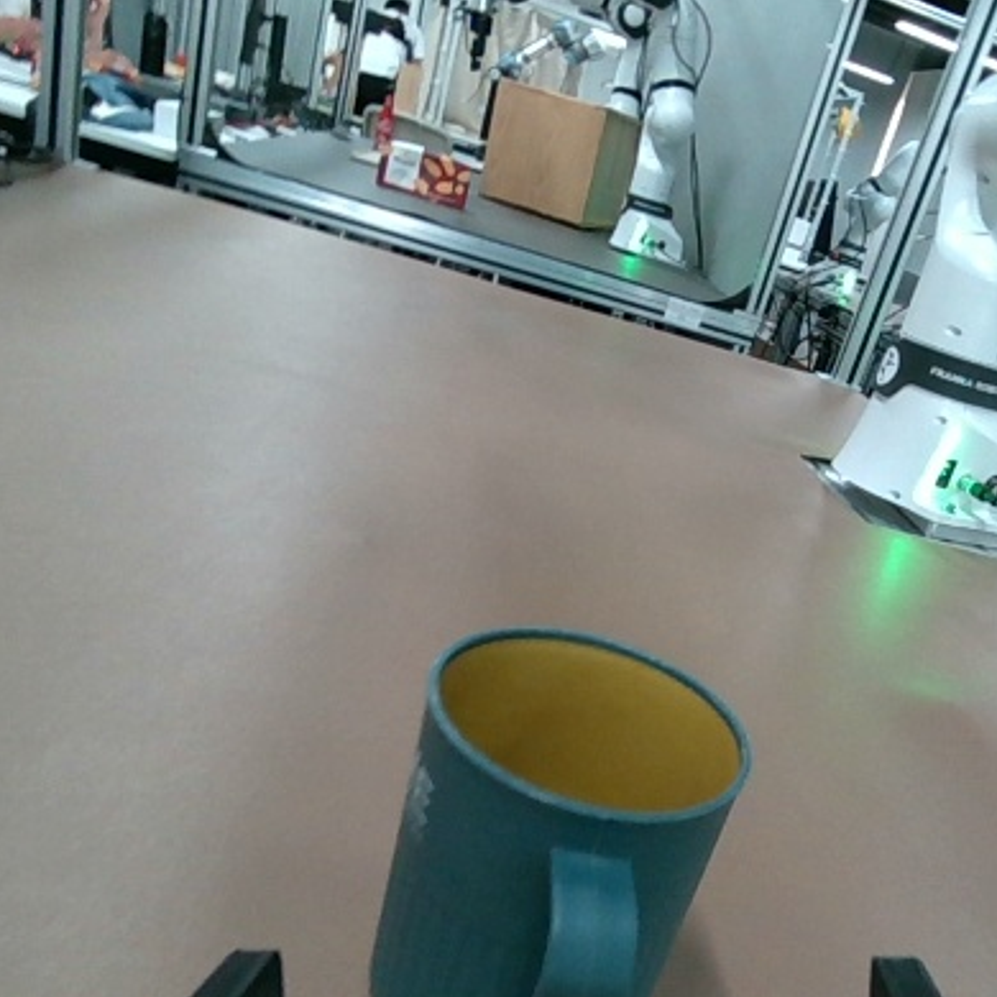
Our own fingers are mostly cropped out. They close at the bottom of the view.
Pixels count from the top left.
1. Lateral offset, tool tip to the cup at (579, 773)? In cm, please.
Left: 0.7 centimetres.
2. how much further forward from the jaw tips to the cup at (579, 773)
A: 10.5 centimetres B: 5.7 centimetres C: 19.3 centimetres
A
